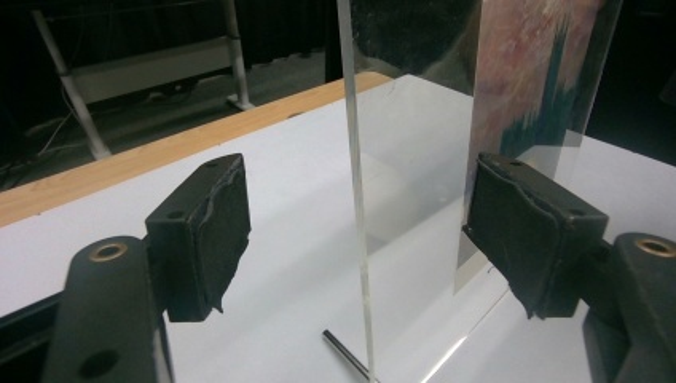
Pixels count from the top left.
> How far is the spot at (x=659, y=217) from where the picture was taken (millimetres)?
369 millimetres
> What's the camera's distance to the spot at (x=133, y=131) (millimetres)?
1746 millimetres
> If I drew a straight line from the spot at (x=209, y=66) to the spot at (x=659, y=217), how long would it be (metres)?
1.860 metres
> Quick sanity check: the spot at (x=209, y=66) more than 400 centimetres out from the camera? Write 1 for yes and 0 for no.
0
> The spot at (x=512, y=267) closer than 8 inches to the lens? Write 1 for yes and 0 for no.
1
